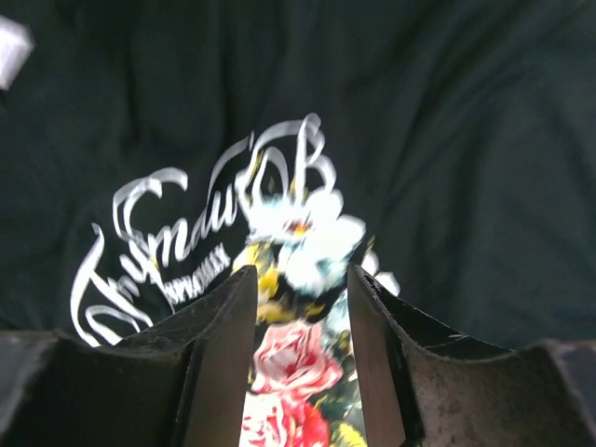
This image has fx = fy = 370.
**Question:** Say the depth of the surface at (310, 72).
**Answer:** The surface at (310, 72) sits about 0.164 m away.

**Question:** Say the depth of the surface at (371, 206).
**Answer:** The surface at (371, 206) sits about 0.204 m away.

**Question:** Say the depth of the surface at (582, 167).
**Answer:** The surface at (582, 167) sits about 0.217 m away.

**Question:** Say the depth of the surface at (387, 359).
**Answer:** The surface at (387, 359) sits about 0.080 m away.

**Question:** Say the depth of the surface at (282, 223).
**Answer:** The surface at (282, 223) sits about 0.191 m away.

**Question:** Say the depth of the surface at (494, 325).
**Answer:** The surface at (494, 325) sits about 0.238 m away.

